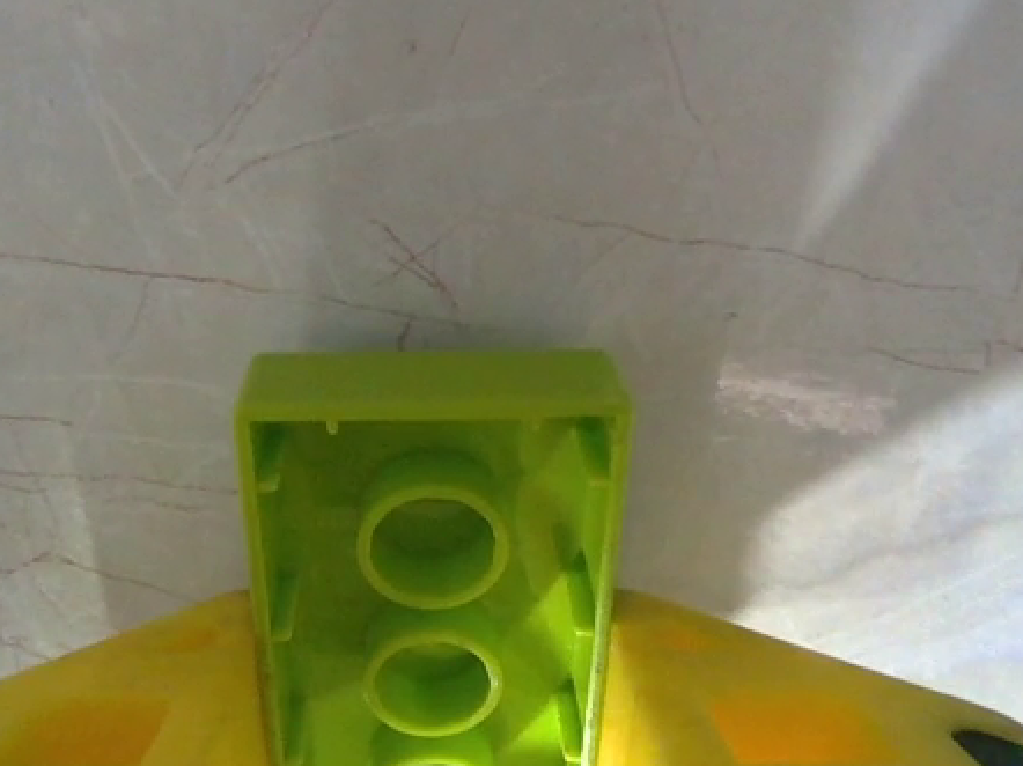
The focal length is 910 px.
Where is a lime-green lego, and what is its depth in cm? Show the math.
Position in the image: (433, 494)
Edges: (255, 601), (609, 601)
Size in the image = 609 - 255 = 354 px
True size ~ 3.1 cm
Depth = focal length * true size / size in the image = 910 * 3.1 / 354 = 8.0 cm
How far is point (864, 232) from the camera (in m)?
0.081
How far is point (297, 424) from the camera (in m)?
0.076
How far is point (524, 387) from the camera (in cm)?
7.4
